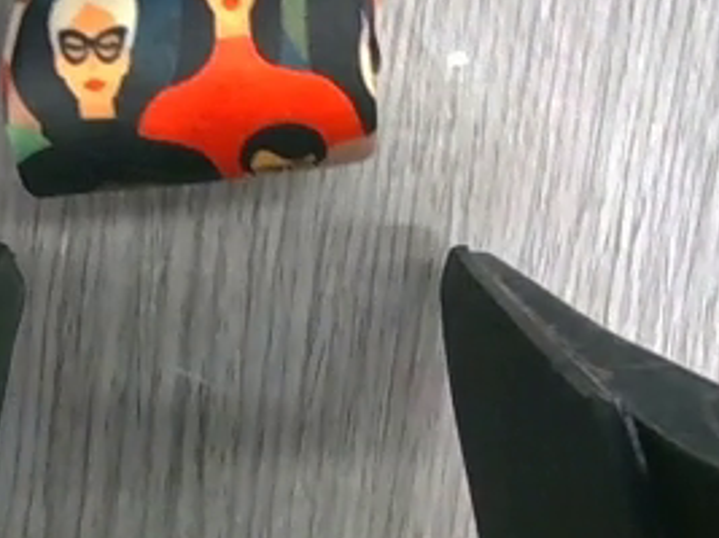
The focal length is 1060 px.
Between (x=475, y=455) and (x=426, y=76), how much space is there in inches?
2.18

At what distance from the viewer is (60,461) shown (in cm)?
15.7

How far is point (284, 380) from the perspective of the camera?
0.161 metres

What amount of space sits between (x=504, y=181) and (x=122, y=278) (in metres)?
0.059

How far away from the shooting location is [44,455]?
0.511 feet

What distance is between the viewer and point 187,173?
0.129m

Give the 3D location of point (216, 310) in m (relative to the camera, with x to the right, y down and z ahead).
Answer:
(-0.021, 0.006, 0.157)

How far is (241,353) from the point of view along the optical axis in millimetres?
159

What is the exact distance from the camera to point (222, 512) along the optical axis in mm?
163

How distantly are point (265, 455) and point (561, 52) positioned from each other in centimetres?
7.5

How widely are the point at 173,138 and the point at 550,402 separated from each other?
0.053 meters

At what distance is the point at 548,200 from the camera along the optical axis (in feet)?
0.538

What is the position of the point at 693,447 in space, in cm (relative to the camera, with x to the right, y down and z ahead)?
(2.4, 1.3, 8.2)

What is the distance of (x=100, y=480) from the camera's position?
0.158 metres

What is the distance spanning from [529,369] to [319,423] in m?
0.059

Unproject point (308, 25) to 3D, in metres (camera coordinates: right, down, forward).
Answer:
(-0.006, -0.028, 0.121)

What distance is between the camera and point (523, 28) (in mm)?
158

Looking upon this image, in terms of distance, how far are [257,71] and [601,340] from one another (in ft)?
0.158
